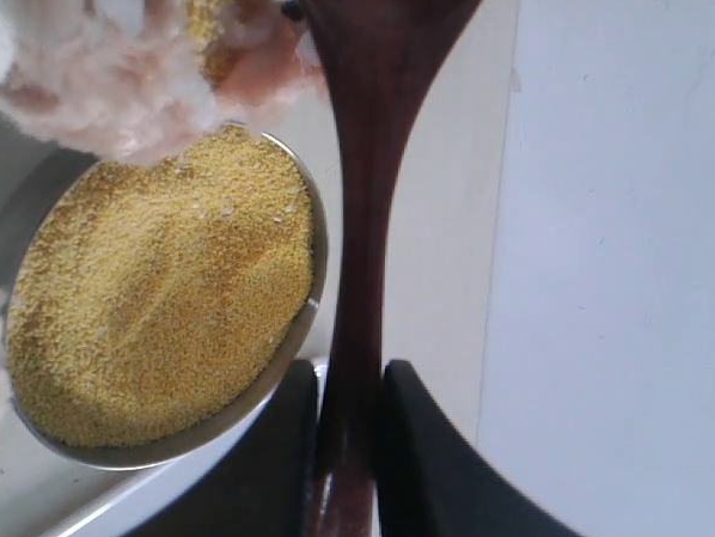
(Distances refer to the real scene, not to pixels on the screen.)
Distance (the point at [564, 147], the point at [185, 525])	0.520m
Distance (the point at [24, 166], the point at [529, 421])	0.639m
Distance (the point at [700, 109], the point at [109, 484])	0.467m
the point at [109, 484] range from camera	0.329m
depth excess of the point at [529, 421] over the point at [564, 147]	0.201m
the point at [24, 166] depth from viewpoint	0.233m
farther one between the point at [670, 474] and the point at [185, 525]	the point at [670, 474]
